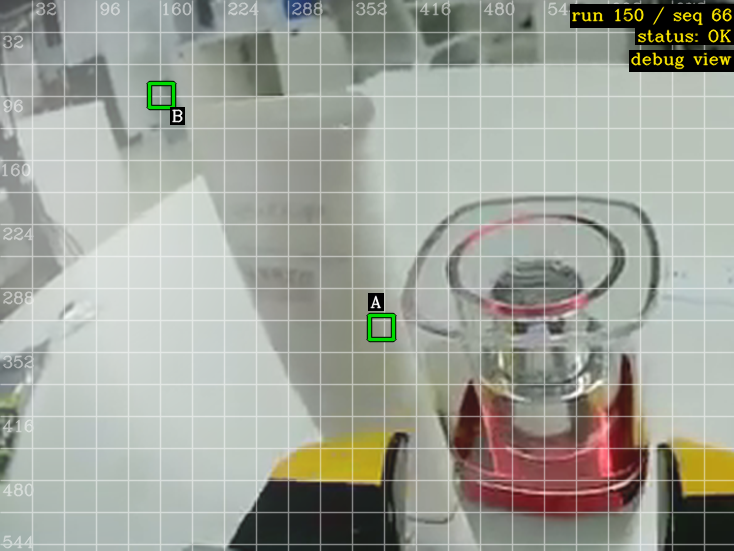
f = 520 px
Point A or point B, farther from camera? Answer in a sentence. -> That would be point B.
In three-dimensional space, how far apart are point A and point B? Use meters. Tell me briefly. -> Straight line: 4.35 m.
